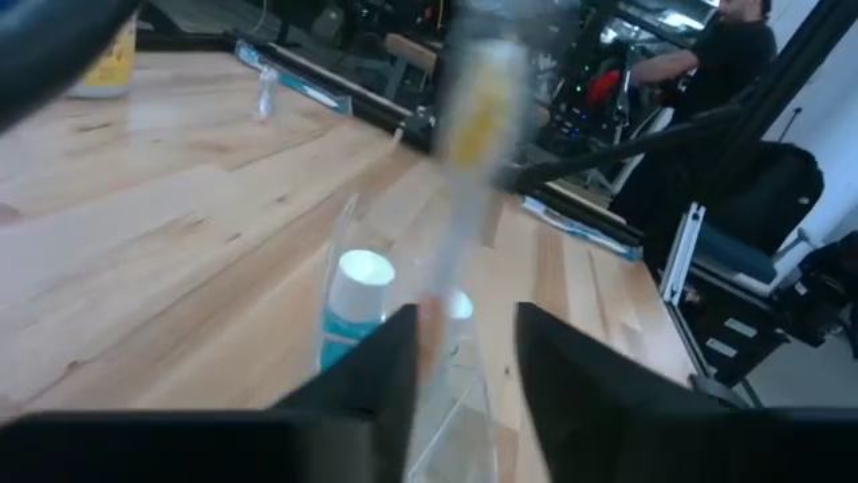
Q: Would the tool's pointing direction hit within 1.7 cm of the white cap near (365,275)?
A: no
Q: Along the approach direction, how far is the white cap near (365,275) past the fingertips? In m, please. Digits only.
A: 0.061
